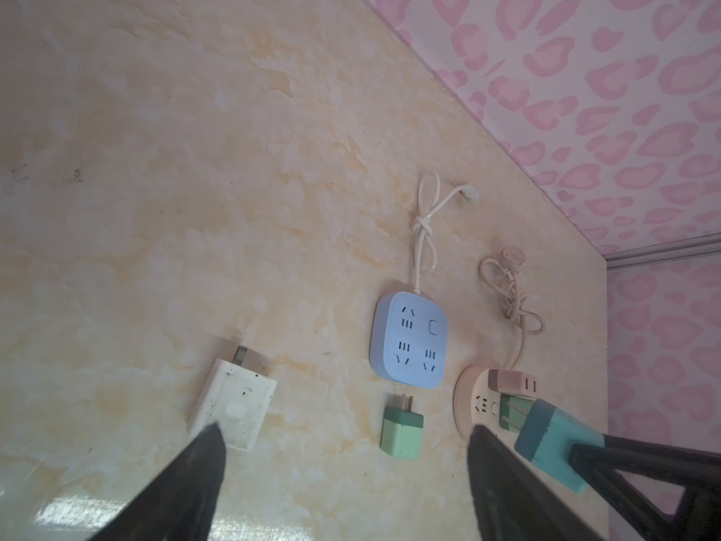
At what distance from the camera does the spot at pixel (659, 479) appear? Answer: The range from the camera to the spot at pixel (659, 479) is 19.5 centimetres.
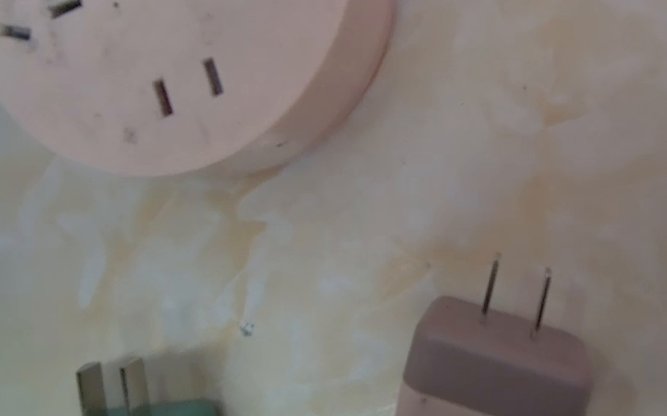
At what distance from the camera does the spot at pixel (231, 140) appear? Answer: The range from the camera to the spot at pixel (231, 140) is 11.9 centimetres.
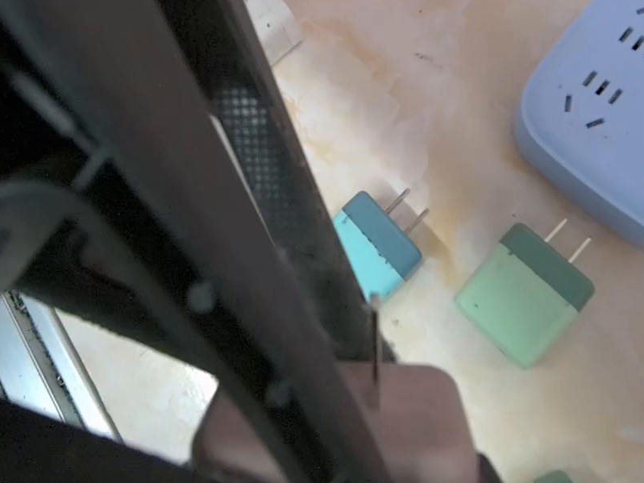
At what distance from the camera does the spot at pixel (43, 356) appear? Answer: The range from the camera to the spot at pixel (43, 356) is 29.7 centimetres.
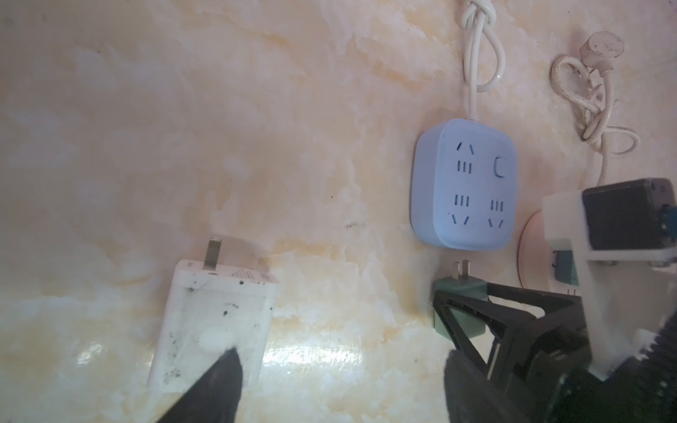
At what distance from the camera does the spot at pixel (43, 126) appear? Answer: The range from the camera to the spot at pixel (43, 126) is 13.2 centimetres.
